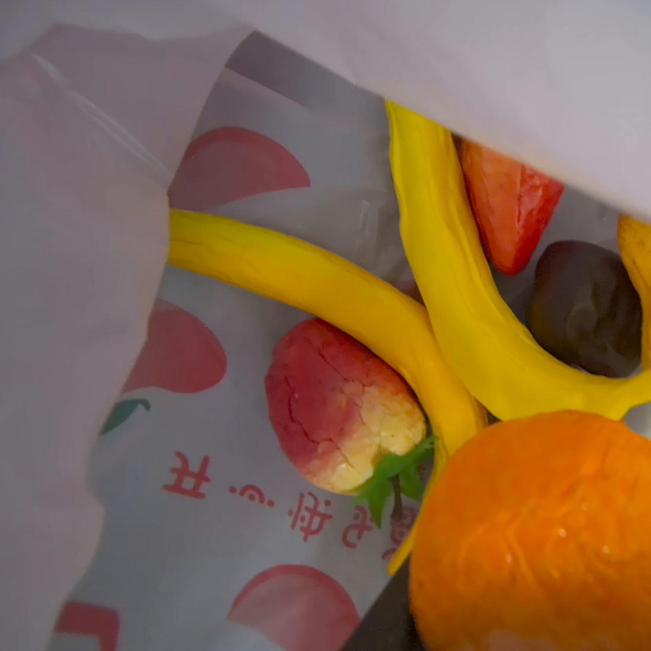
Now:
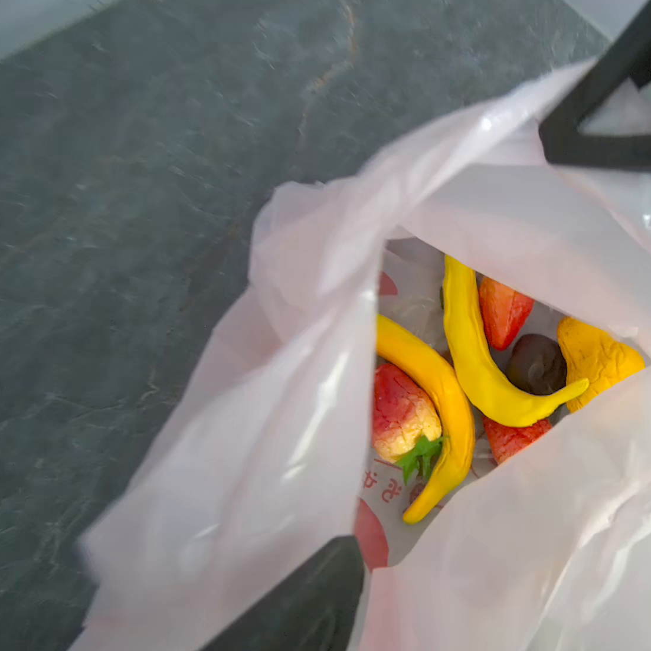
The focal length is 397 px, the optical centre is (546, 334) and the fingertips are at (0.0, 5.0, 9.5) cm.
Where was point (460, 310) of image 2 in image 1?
[425, 208]
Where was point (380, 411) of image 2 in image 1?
[298, 423]
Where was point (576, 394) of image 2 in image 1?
out of view
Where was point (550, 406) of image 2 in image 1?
[625, 405]
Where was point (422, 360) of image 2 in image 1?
[367, 313]
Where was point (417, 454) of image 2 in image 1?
[385, 478]
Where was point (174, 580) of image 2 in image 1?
out of view
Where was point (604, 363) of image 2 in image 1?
out of view
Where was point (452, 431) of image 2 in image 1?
[445, 425]
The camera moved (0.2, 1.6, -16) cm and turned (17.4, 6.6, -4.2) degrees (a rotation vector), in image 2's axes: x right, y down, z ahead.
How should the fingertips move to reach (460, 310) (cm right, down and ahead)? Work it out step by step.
Same point in image 1: (425, 208)
Lens distortion: small
Corrected for the turn = (425, 208) rotated by (-17.4, -6.6, 4.2) degrees = (386, 320)
Shift in x = 386 - 460 = -74 px
Pixels from centre = 386 - 546 = -160 px
Depth = (focal length * move right - pixels from centre * move ahead) / shift = (397 * 0.2 - (-160) * (-16)) / (-74) = (79.4 - 2560) / (-74) = -2480.6 / (-74) = 33.5 cm
Right of the camera = (x - centre x) * depth / focal length = (460 - 546) * 33.5 / 397 = -7.3 cm
Down from the camera = (y - centre y) * depth / focal length = (310 - 334) * 33.5 / 397 = -2.0 cm
From the fingertips = (right, down, depth) - fingertips = (-7.3, -2.0, 33.5) - (0.0, 5.0, 9.5) = (-7.3, -7.0, 24.0) cm
Would the fingertips close on that exact spot? no
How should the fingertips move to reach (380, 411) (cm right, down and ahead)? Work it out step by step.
Same point in image 1: (298, 423)
Lens distortion: small
Corrected for the turn = (298, 423) rotated by (-17.4, -6.6, 4.2) degrees = (179, 554)
Shift in x = 179 - 380 = -201 px
Pixels from centre = 179 - 546 = -367 px
Depth = (focal length * move right - pixels from centre * move ahead) / shift = (397 * 0.2 - (-367) * (-16)) / (-201) = (79.4 - 5872) / (-201) = -5792.6 / (-201) = 28.8 cm
Right of the camera ≈ -12.0 cm
Down from the camera ≈ 5.3 cm
From the fingertips = (right, down, depth) - fingertips = (-12.0, 5.3, 28.8) - (0.0, 5.0, 9.5) = (-12.0, 0.3, 19.3) cm
Would the fingertips close on that exact spot? no
